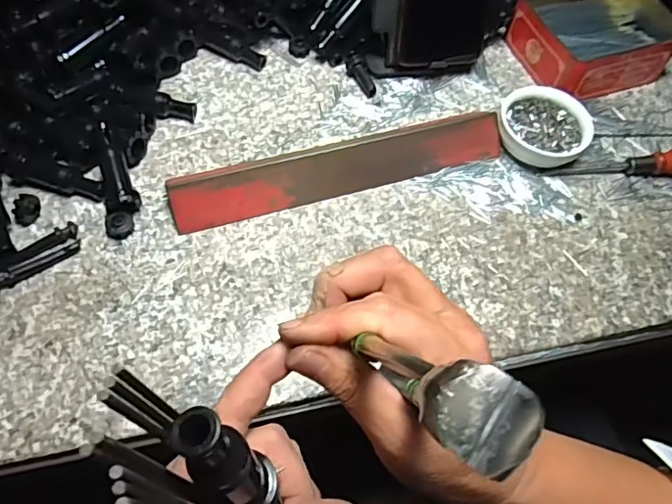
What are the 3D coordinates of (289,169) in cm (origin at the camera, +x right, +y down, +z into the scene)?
(-3.4, -6.1, 40.4)

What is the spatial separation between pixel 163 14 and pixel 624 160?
40.4 cm

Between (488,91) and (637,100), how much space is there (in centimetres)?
14.0

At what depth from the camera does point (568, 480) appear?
0.26 meters

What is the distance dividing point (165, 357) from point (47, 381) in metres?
0.07

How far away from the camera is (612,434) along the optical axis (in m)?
0.51

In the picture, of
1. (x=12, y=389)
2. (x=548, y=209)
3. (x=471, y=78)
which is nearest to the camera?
(x=12, y=389)

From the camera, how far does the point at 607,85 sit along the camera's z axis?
49.7 centimetres

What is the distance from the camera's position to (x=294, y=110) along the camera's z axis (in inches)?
18.03

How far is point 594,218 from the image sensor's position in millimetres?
428

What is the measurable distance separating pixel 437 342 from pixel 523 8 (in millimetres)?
394

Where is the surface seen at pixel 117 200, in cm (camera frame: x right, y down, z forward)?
(-15.1, -3.6, 37.8)

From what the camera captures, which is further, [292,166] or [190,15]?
[190,15]

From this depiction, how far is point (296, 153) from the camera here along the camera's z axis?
43.3 centimetres

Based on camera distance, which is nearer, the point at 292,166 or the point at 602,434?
the point at 292,166

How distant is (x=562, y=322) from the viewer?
37.9 centimetres

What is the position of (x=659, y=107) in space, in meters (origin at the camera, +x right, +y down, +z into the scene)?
(0.295, -0.133, 0.500)

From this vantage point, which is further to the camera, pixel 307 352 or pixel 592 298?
pixel 592 298

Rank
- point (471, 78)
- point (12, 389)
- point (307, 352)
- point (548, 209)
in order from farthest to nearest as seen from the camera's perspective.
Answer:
1. point (471, 78)
2. point (548, 209)
3. point (12, 389)
4. point (307, 352)

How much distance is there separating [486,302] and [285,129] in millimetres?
210

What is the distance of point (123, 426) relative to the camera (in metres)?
0.32

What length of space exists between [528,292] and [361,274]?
0.20 meters

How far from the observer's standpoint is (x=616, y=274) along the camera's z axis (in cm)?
40.3
